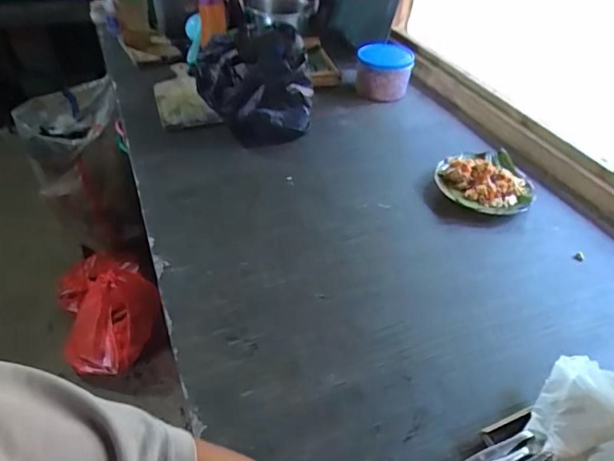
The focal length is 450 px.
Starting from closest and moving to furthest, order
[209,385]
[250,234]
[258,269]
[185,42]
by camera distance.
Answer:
[209,385] → [258,269] → [250,234] → [185,42]

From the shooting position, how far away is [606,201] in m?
0.781

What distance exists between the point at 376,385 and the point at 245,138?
0.653 m

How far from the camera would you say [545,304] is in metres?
0.687

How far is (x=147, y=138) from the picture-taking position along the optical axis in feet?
3.799

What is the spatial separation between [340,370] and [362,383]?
0.032 m

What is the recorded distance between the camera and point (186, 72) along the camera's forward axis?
1.296 m

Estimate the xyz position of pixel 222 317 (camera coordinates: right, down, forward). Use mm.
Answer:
(-118, 121, 634)

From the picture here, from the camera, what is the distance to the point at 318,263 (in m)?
0.707

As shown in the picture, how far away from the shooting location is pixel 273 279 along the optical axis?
69.2cm

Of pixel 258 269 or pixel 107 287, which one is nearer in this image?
pixel 258 269

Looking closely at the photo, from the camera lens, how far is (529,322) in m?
0.659

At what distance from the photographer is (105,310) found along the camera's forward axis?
1.592 meters

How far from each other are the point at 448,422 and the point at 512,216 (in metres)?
0.429

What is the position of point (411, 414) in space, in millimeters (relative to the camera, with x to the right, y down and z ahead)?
(126, 223, 549)

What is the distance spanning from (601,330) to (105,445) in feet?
2.200

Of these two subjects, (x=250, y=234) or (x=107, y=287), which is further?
(x=107, y=287)

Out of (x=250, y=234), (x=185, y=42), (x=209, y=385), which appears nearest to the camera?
(x=209, y=385)

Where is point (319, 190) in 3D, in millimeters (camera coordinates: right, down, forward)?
(25, -79, 885)

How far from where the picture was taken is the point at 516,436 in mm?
514

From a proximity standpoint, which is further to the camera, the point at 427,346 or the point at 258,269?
the point at 258,269

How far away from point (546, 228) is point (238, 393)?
0.604 m

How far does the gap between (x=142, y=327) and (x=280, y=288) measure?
1.072 metres
